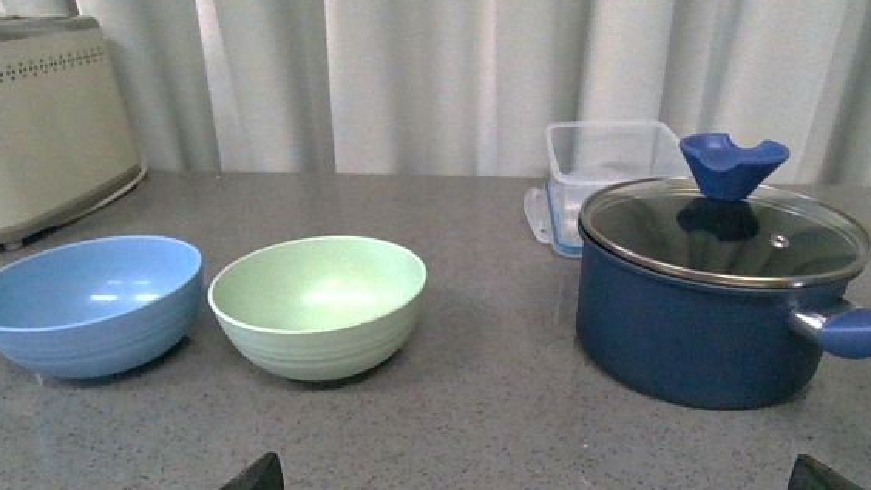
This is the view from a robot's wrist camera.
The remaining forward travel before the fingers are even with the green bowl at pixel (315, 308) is 32.1 cm.
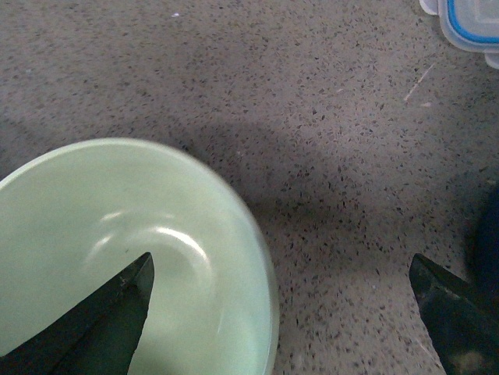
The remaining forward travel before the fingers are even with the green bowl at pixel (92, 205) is 5.3 cm.
